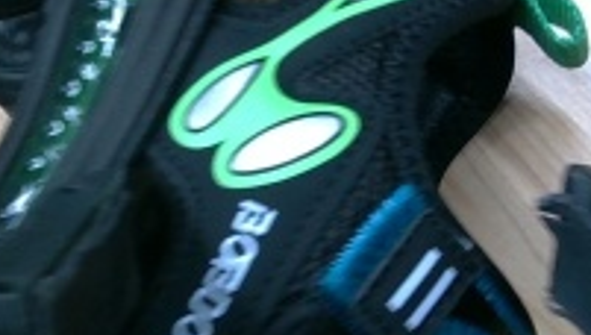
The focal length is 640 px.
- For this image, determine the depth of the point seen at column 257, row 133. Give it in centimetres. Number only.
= 10.7
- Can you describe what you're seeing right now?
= I see a blurry close-up of a black fabric item with bright green trim, pale lettering and a blue-edged strap, resting on a light wood-like surface.
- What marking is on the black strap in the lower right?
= Two parallel white stripes
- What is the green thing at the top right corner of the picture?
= A curved green loop
